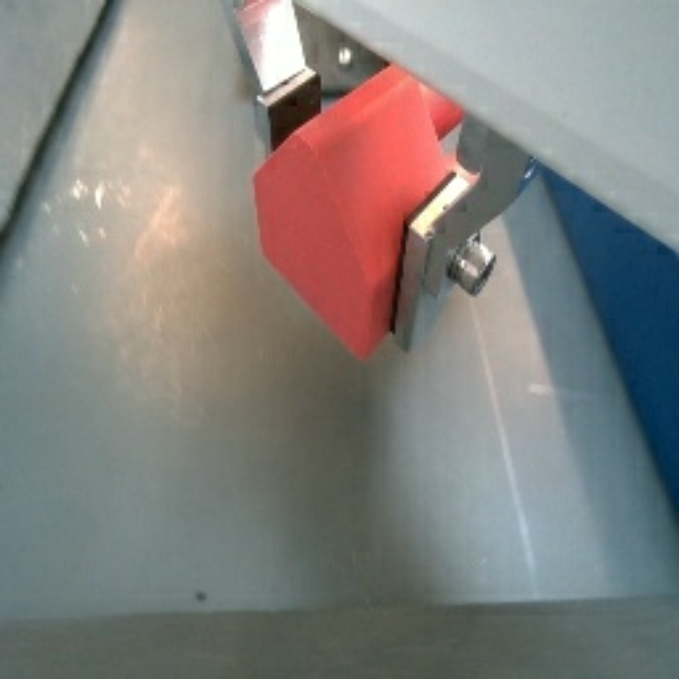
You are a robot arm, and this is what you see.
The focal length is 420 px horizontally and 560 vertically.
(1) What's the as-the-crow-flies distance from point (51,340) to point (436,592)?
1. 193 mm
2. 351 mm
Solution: 1
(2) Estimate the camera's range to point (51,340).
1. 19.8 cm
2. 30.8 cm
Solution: 1
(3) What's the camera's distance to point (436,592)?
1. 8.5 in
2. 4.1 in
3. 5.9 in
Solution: 3
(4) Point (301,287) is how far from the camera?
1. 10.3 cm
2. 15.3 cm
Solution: 2
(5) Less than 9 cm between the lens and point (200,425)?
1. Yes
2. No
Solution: 2
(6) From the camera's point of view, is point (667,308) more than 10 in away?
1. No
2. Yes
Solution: 1
